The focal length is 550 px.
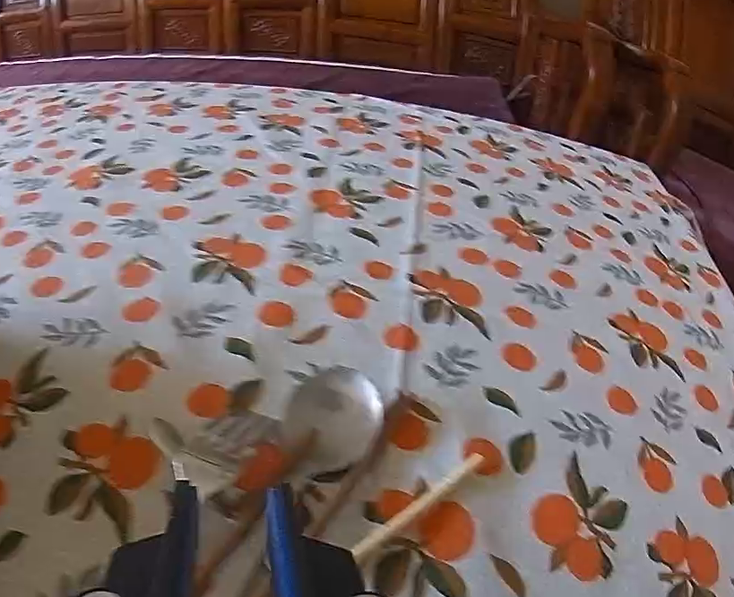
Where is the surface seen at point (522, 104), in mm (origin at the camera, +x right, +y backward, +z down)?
(326, -1040, -389)

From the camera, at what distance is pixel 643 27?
106.4cm

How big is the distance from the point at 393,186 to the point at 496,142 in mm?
188

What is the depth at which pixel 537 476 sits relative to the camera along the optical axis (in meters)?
0.242

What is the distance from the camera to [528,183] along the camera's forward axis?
1.626 ft

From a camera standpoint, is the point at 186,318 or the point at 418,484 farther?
the point at 186,318

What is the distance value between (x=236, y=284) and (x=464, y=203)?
0.211 metres

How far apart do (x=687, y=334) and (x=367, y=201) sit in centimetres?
26.1

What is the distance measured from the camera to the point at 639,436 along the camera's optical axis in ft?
0.890

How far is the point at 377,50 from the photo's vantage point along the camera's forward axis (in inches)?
45.91

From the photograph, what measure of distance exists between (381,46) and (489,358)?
3.444 ft

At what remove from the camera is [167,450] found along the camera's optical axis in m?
0.221

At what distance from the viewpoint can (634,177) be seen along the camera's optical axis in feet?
1.877

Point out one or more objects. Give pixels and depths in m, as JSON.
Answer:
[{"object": "tablecloth", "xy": [326, 228], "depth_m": 0.380}, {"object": "metal spoon", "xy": [335, 411], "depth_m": 0.253}]

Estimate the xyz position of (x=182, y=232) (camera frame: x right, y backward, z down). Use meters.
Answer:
(-0.122, -0.355, -0.046)

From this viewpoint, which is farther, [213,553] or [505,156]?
[505,156]

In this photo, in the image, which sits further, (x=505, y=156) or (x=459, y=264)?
(x=505, y=156)

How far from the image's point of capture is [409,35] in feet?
3.754
